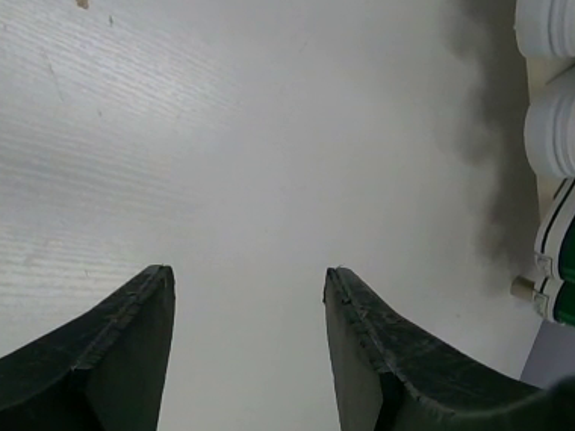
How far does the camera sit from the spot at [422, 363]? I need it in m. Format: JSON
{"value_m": 0.085}
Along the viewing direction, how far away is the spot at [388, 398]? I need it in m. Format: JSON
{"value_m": 0.076}
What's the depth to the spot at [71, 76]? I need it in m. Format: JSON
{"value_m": 0.273}
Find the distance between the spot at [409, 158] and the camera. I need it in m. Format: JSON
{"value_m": 0.477}
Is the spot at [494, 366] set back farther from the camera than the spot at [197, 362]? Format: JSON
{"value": true}
